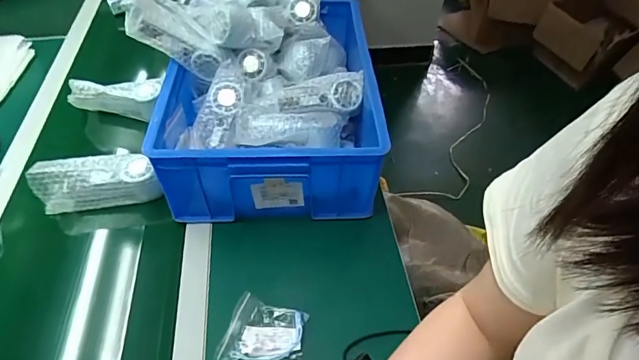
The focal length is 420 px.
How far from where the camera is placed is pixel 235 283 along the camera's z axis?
685 millimetres

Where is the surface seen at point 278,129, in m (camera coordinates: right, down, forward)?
(-0.066, -0.082, 0.685)

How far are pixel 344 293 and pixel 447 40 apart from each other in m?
1.996

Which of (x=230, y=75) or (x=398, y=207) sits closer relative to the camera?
(x=230, y=75)

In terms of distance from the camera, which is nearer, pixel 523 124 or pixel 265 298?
pixel 265 298

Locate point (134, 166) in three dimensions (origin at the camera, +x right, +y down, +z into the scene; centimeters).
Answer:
(-30.7, -2.3, 70.1)

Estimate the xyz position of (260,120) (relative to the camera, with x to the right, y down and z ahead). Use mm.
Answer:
(-97, -98, 693)

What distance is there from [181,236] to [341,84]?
1.207 ft

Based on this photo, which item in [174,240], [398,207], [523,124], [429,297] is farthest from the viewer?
[523,124]

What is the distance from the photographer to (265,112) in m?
0.696

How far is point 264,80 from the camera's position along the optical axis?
2.458 feet

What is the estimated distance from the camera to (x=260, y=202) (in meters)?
0.674

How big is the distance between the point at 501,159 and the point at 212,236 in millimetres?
1506

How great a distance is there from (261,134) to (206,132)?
9.6 cm

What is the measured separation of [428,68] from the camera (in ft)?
7.451

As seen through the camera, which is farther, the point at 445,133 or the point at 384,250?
the point at 445,133

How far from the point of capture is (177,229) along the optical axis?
67.6cm

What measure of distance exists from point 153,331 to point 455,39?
7.296ft

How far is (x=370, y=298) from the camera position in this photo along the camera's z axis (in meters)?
0.713

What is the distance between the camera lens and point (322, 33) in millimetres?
767

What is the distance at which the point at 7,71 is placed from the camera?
912mm

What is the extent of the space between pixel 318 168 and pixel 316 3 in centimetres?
36.8

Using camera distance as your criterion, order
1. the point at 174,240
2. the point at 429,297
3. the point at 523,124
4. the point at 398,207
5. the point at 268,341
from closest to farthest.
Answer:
the point at 268,341
the point at 174,240
the point at 429,297
the point at 398,207
the point at 523,124
